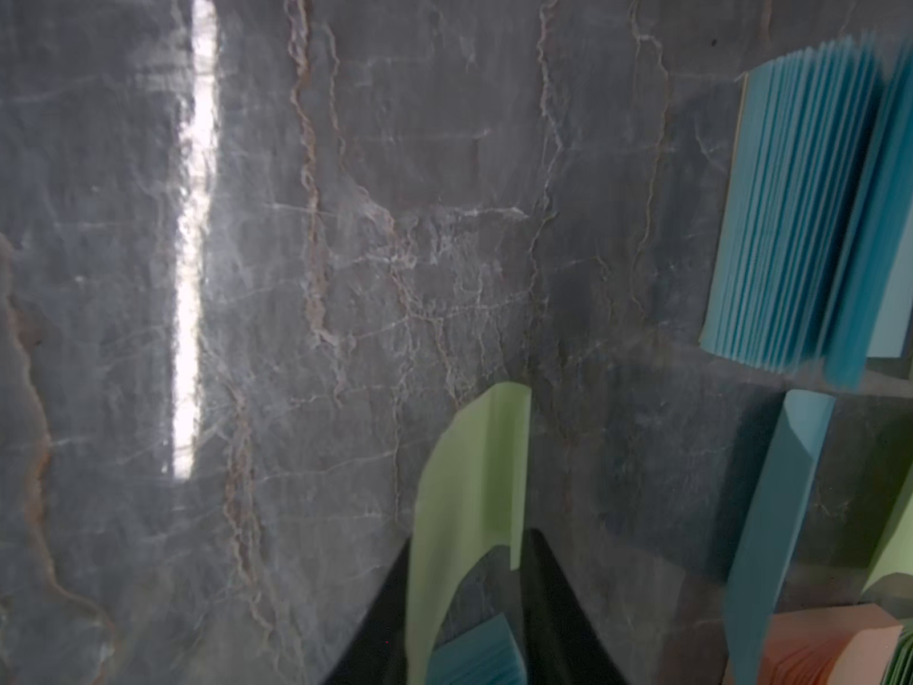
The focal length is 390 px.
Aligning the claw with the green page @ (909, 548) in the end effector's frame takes 7.6 inches right and 2.7 inches down.
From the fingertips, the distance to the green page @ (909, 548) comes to 8.3 inches.
